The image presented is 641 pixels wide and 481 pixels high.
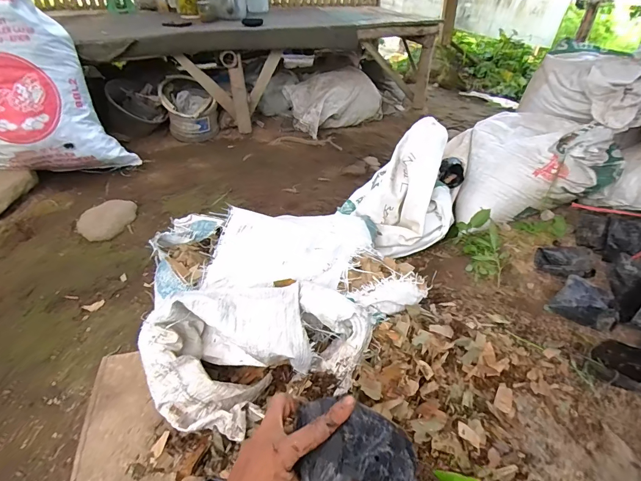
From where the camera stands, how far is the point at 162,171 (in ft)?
4.804

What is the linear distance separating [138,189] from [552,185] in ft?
4.671

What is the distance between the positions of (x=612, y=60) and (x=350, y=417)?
50.33 inches

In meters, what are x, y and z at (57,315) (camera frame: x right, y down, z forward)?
(-0.652, 0.187, 0.862)

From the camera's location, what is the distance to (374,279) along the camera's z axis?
0.754m

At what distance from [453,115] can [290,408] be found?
2104mm

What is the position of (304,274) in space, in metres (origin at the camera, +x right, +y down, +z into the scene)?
(-0.035, 0.075, 0.754)

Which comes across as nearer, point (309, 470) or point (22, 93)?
point (309, 470)

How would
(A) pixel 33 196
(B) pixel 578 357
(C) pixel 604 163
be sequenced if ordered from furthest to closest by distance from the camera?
1. (A) pixel 33 196
2. (C) pixel 604 163
3. (B) pixel 578 357

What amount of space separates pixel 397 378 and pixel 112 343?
2.111 ft

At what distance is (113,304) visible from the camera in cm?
90.5

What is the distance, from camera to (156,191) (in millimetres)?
1342

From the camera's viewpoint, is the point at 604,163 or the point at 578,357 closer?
the point at 578,357

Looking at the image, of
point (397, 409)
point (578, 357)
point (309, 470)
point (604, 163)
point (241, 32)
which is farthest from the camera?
point (241, 32)

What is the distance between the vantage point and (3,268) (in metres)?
0.969

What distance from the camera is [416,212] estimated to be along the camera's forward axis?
101.6cm

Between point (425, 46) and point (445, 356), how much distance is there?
1.663 metres

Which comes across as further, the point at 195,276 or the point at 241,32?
the point at 241,32

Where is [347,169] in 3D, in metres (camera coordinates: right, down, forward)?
(0.118, -0.313, 1.542)

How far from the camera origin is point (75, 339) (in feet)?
2.652

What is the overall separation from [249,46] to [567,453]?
1.803m

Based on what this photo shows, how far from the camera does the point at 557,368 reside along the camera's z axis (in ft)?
2.317

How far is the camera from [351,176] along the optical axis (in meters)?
1.516
